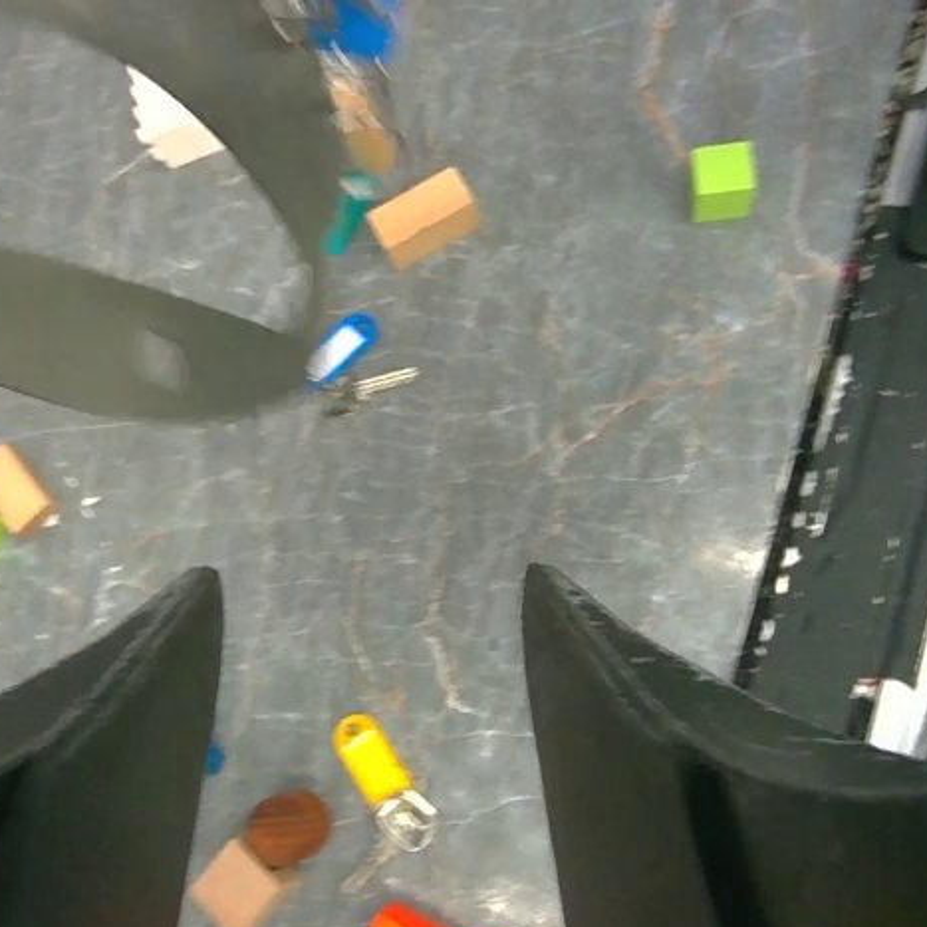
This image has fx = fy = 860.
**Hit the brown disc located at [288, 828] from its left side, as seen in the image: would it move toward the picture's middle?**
yes

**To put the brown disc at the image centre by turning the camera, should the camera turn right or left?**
left

